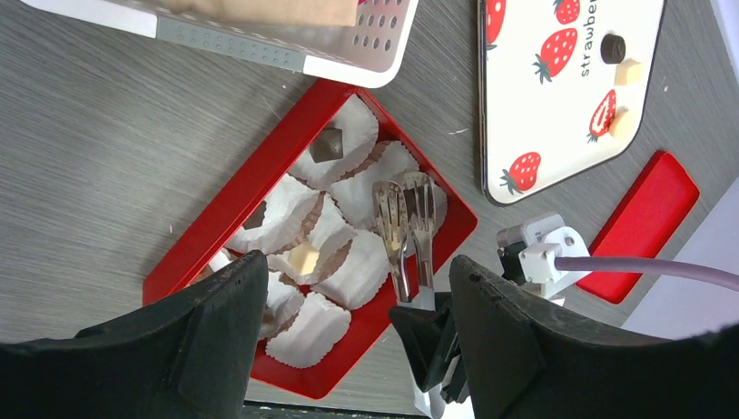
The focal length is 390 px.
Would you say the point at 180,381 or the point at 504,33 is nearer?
the point at 180,381

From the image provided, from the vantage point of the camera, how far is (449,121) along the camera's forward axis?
1.322ft

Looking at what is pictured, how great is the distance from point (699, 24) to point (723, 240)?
468 millimetres

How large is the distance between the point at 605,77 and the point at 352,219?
0.361 m

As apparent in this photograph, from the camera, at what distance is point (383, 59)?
26.6 centimetres

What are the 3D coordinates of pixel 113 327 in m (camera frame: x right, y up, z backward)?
(-0.050, -0.023, -0.076)

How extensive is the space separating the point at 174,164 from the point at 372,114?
0.168m

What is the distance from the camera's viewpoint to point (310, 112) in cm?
29.5

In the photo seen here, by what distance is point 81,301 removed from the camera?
0.310 metres

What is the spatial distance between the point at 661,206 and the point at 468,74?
1.675 ft

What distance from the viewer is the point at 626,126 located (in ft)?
1.703

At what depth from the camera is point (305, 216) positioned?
0.351 m

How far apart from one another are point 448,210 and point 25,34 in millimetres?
367

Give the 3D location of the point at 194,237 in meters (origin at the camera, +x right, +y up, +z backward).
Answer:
(-0.138, -0.022, -0.306)

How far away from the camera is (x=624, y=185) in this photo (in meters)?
0.603

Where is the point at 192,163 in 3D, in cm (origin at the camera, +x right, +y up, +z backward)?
(-13.9, 3.6, -30.6)

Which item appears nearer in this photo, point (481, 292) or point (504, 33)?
point (481, 292)

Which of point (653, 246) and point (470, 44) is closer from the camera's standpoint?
point (470, 44)

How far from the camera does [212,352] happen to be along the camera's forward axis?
9.4 cm

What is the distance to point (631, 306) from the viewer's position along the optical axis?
807mm

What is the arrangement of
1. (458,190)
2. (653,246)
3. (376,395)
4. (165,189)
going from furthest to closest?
(653,246)
(376,395)
(458,190)
(165,189)

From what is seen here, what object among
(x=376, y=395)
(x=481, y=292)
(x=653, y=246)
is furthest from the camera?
(x=653, y=246)

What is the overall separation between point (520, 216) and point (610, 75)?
0.201m
